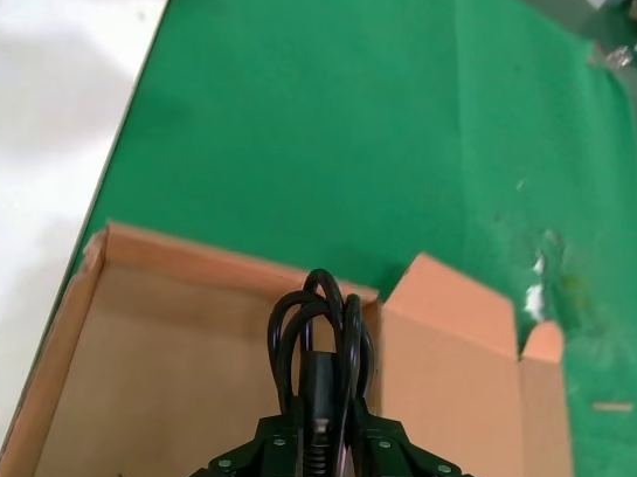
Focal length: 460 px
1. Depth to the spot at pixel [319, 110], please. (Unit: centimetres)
40.6
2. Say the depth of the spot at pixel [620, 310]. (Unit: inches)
18.8
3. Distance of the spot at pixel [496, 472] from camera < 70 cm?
Yes
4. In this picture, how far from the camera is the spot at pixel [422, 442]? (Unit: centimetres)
29.2
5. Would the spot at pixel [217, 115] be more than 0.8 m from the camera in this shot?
No
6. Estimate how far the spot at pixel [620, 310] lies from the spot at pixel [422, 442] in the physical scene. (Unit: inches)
12.3
